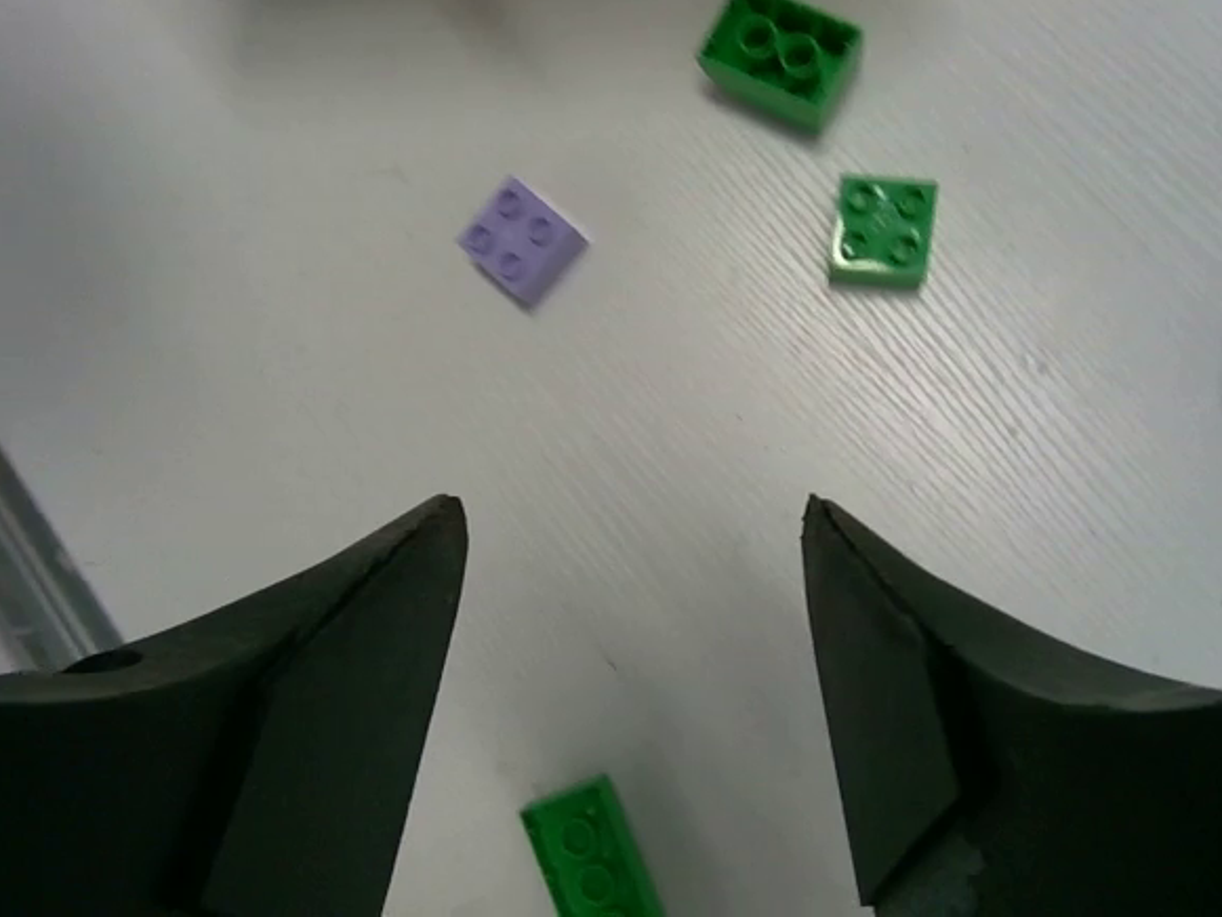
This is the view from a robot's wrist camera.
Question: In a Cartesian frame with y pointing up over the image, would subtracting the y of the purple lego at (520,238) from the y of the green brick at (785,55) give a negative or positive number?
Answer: positive

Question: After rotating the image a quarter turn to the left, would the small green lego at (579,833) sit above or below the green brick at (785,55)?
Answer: below

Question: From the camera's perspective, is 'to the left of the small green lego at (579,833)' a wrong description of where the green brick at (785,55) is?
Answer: yes

